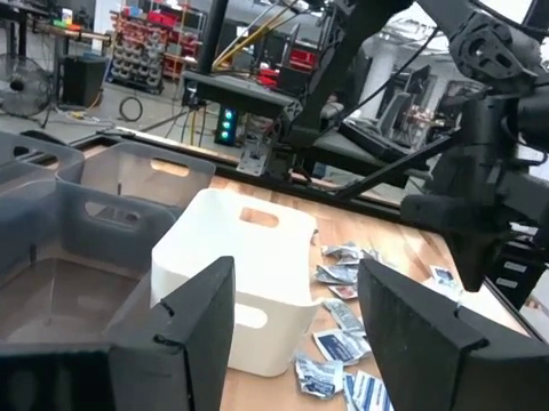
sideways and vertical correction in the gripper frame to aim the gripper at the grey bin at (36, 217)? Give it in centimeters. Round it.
left by 25 cm and down by 8 cm

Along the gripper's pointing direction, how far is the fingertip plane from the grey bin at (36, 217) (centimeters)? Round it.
25 cm

